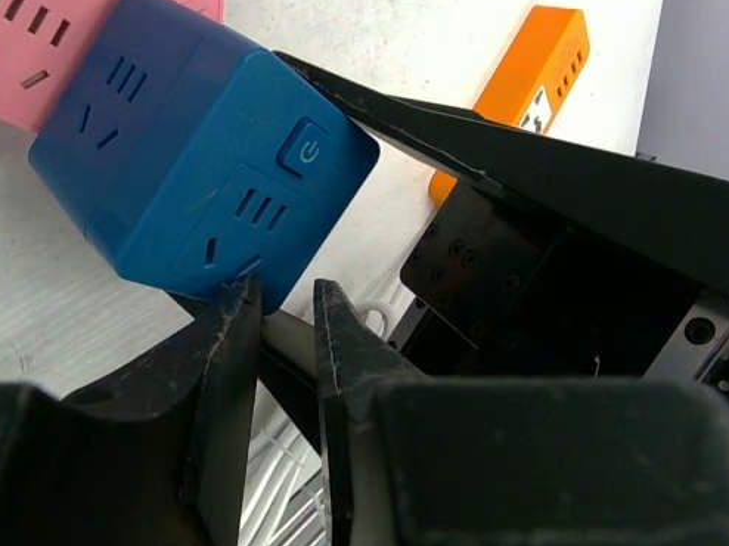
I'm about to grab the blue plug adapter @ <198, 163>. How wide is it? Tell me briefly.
About 0.08 m across.
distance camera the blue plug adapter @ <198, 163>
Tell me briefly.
Maybe 0.13 m.
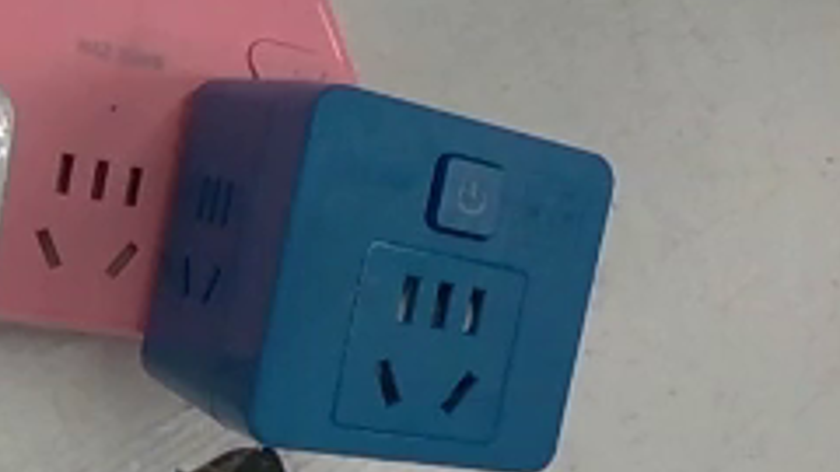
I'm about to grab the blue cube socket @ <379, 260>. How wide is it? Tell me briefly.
About 0.08 m across.
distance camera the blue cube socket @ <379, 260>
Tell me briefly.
Maybe 0.22 m.
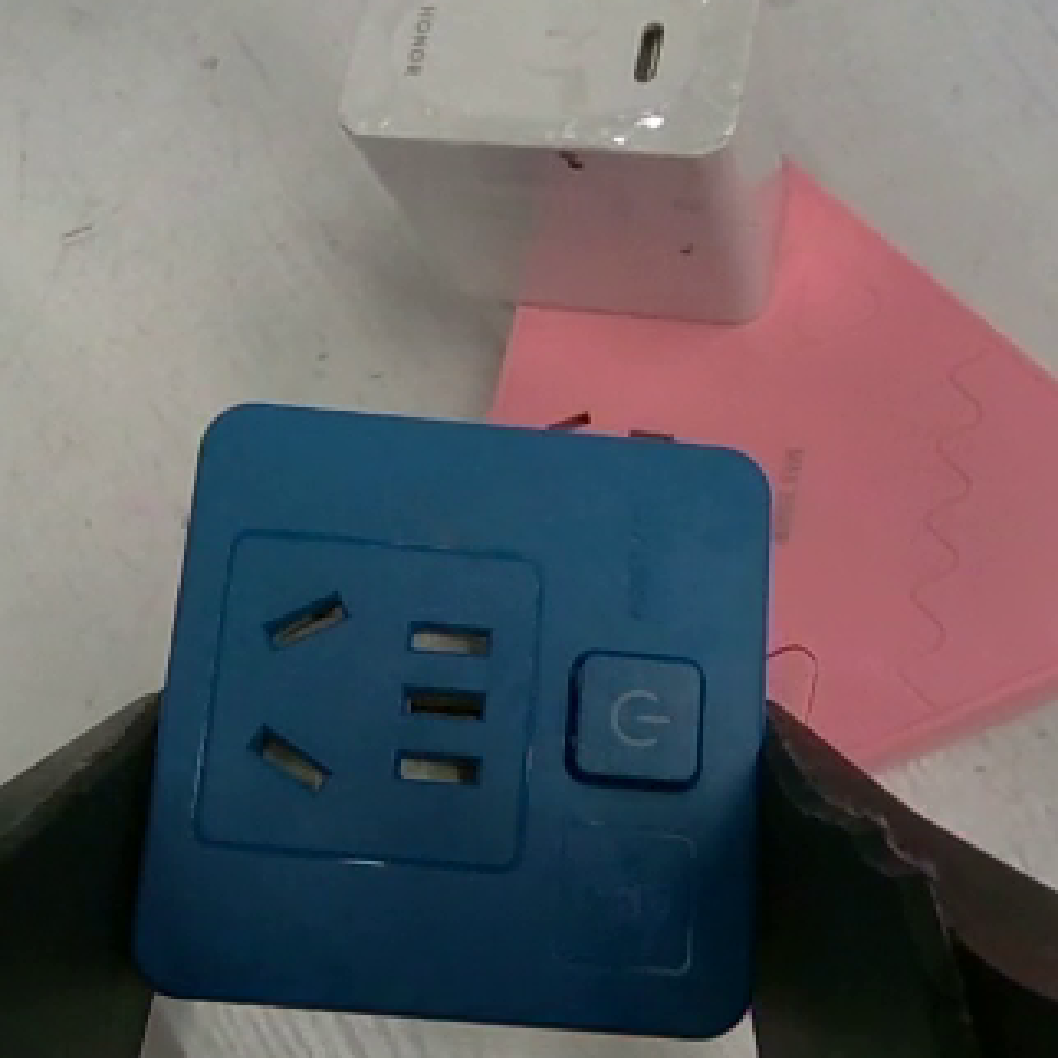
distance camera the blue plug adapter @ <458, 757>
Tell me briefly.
Maybe 0.12 m.
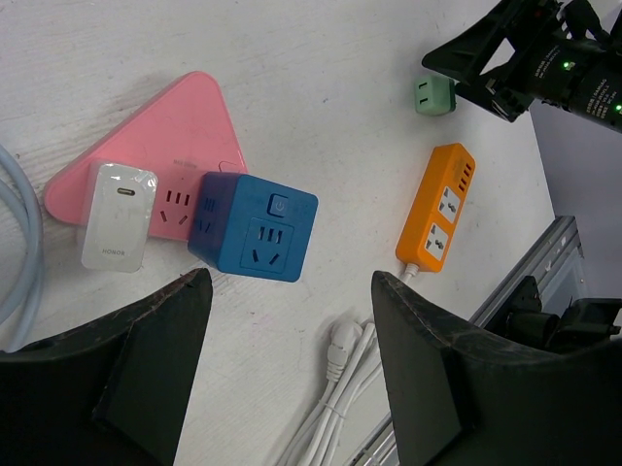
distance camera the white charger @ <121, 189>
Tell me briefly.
Maybe 0.19 m.
